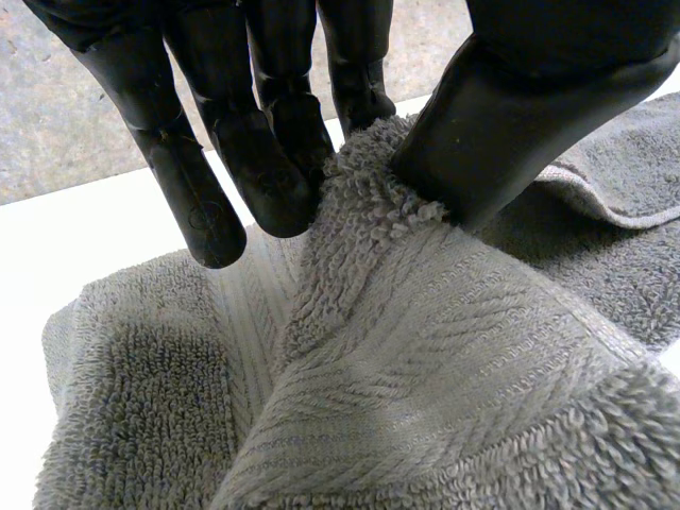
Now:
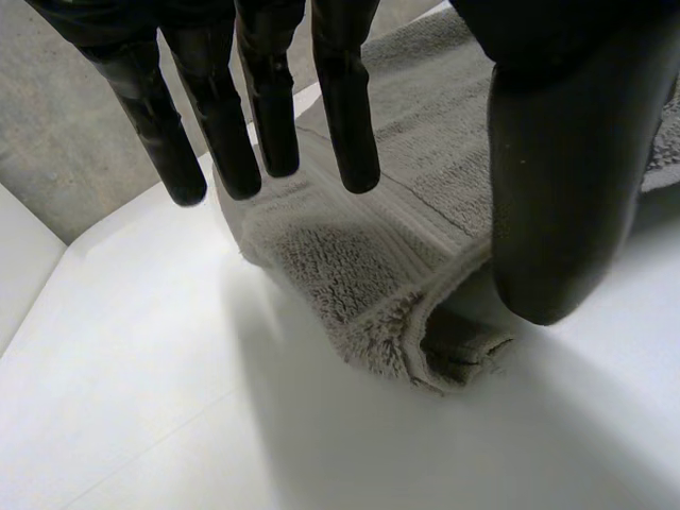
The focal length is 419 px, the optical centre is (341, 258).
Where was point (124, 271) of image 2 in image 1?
out of view
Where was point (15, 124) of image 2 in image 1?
out of view
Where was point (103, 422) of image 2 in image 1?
out of view
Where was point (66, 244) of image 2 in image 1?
out of view
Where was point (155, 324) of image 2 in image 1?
out of view
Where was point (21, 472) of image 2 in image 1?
out of view
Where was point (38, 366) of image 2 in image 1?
out of view
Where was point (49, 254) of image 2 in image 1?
out of view
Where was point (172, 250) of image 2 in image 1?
out of view
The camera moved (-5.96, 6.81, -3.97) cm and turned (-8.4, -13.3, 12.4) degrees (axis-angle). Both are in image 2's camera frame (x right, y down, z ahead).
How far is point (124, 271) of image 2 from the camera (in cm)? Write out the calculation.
Match in image 1: out of view, so can't triangulate
Estimated depth ≈ 38.4 cm
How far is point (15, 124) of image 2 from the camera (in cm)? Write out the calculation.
Match in image 1: out of view, so can't triangulate
Estimated depth ≈ 55.0 cm
